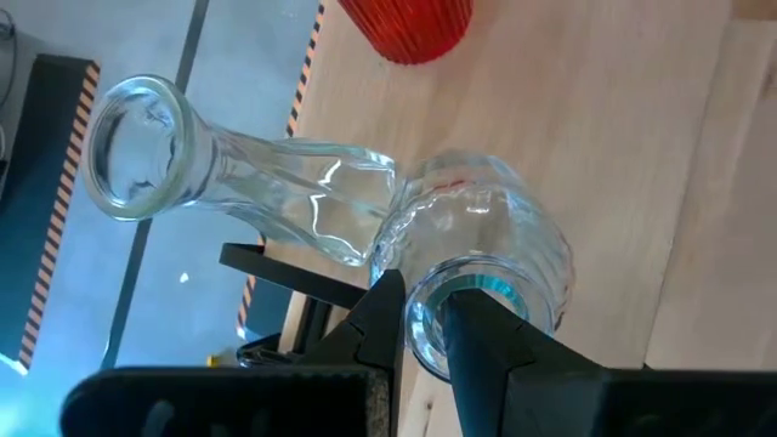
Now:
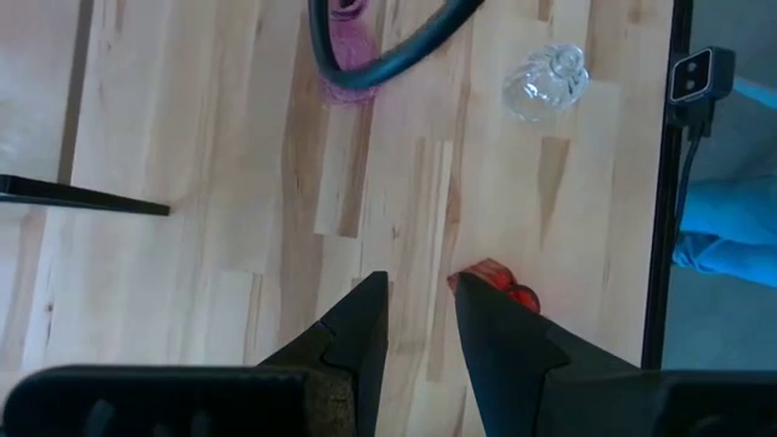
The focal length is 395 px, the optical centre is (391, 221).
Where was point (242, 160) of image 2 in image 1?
[714, 275]
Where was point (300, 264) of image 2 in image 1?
out of view
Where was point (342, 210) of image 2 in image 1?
out of view
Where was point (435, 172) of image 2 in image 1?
out of view
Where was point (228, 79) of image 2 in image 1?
[704, 156]
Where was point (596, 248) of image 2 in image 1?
out of view
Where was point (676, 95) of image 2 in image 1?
out of view
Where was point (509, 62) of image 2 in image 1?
out of view
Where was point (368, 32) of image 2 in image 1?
out of view
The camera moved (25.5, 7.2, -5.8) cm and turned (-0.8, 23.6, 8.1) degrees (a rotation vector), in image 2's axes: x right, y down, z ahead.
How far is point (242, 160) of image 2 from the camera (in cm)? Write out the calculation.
In image 1: (714, 275)
Lens distortion: small
Corrected for the turn = (714, 275) rotated by (0.8, -23.6, -8.1) degrees = (505, 232)
Shift in x = 505 - 242 = 263 px
Pixels from centre = 505 - 391 = 114 px
Depth = (focal length × move right - pixels from centre × move ahead) / shift = (395 × 25.5 - 114 × (-5.8)) / 263 = (10072.5 - (-661.2)) / 263 = 10733.7 / 263 = 40.8 cm
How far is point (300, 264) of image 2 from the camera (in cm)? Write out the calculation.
In image 1: out of view, so can't triangulate
Depth ≈ 40.2 cm
